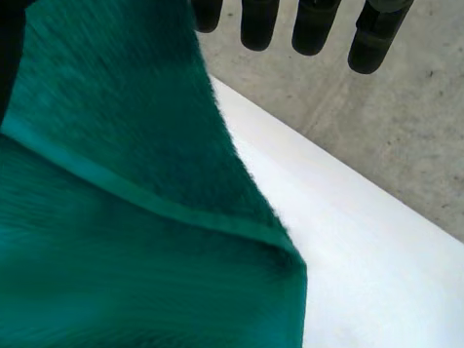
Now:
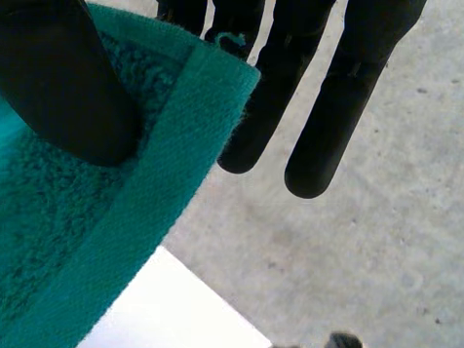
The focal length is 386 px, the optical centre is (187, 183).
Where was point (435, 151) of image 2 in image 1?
out of view
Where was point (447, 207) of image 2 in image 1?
out of view
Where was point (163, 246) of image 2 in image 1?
[461, 242]
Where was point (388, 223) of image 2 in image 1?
out of view
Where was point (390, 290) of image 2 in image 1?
out of view
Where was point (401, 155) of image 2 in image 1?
out of view
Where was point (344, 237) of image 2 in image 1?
out of view
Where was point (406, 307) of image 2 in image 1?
out of view
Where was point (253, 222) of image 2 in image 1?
out of view
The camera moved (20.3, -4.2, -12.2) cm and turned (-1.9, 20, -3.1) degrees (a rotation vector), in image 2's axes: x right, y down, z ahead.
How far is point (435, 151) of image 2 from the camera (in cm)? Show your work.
Same point in image 1: out of view, so can't triangulate
Estimated depth: about 53.3 cm
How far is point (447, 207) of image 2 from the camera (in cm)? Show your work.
Same point in image 1: out of view, so can't triangulate
Estimated depth: about 54.0 cm
